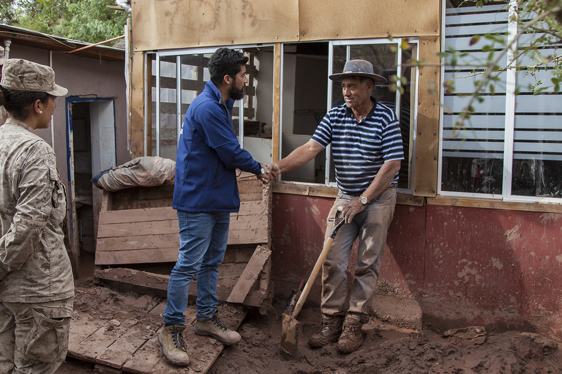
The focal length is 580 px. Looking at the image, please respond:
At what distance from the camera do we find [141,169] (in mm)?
6277

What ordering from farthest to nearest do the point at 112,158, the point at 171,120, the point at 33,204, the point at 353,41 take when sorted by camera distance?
the point at 112,158
the point at 171,120
the point at 353,41
the point at 33,204

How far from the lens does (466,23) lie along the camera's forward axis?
530cm

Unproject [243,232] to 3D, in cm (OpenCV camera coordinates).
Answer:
(-39, 46, 592)

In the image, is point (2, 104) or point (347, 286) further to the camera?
point (347, 286)

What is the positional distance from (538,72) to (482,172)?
0.96 meters

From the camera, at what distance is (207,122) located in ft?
14.2

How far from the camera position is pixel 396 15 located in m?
5.45

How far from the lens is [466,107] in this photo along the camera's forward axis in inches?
74.8

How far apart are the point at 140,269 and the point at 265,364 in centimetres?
189

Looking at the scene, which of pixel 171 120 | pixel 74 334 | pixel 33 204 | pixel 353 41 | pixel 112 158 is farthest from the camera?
pixel 112 158

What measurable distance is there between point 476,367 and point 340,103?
2.70 m

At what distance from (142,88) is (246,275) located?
9.04 ft

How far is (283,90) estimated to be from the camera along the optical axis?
6.14 m

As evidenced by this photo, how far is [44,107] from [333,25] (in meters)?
3.43

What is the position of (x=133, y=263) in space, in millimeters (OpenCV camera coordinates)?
(-1541, 803, 5954)

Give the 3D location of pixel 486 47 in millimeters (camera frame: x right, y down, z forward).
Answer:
(603, -413, 1785)

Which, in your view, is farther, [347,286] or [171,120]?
[171,120]

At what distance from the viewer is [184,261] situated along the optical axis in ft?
14.5

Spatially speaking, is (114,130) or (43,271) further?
(114,130)

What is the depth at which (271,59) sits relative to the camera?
21.6 ft

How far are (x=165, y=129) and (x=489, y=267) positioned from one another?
3935 mm

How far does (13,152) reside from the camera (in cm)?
286
